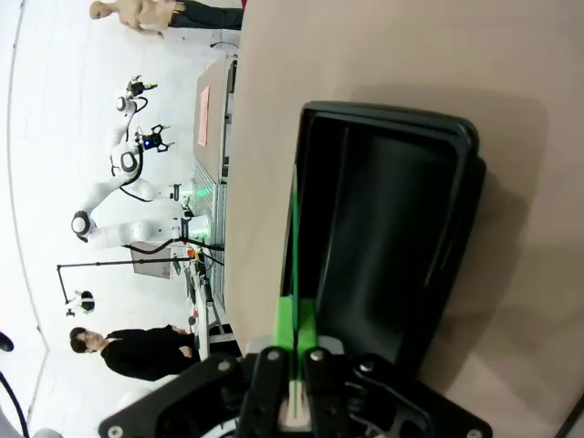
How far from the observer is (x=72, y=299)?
6.497 ft

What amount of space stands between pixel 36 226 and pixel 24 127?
981 millimetres

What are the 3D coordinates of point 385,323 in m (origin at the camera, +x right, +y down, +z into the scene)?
(0.055, 0.056, 0.179)

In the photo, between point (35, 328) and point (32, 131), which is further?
point (35, 328)

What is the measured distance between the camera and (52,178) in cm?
246.4

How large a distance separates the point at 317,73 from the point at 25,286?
3758 mm

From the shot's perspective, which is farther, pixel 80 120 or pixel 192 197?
pixel 80 120

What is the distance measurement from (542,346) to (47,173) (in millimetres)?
3388

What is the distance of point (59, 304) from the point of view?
2.829 metres

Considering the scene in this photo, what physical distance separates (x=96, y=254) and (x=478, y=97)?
3.390m

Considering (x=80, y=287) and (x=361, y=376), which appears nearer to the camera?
(x=361, y=376)

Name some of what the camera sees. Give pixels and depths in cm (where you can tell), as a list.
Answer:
- BCB (295, 242)
- ESD tray (401, 228): 16.5 cm

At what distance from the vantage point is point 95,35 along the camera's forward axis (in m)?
2.193

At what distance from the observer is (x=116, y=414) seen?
75 millimetres

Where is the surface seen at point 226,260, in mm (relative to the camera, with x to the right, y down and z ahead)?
(-121, 62, 598)

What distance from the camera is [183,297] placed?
10.120 feet

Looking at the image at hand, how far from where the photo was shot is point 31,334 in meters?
2.710

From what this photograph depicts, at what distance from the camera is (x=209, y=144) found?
1.619 metres
